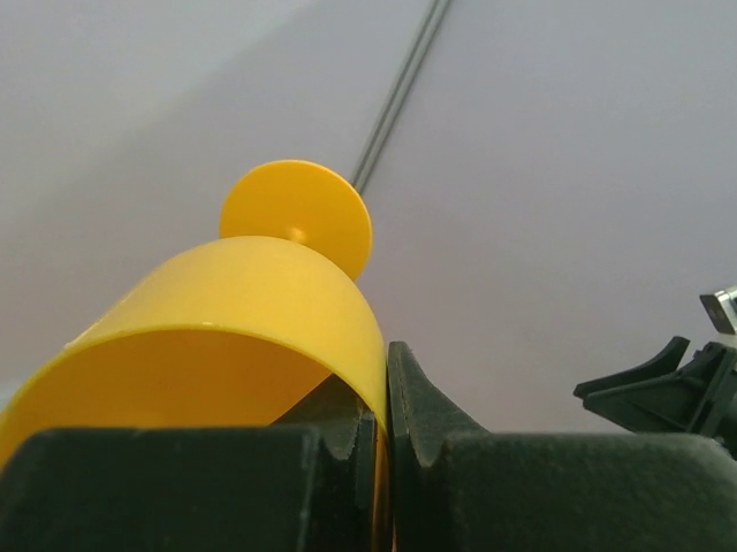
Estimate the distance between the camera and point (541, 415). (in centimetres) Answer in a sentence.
The camera is 89.5 centimetres from point (541, 415).
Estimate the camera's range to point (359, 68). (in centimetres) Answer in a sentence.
Its depth is about 87.1 centimetres.
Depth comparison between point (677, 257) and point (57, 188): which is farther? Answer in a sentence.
That's point (677, 257).
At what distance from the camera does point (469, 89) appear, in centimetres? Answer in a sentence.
Point (469, 89) sits about 88.1 centimetres away.
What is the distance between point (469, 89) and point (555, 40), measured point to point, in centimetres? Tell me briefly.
Roughly 16.1 centimetres.
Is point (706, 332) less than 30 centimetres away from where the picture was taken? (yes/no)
No
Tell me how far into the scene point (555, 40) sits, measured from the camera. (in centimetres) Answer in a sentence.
It's about 78.0 centimetres away.
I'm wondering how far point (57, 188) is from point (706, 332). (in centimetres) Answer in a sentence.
I get 91.0 centimetres.
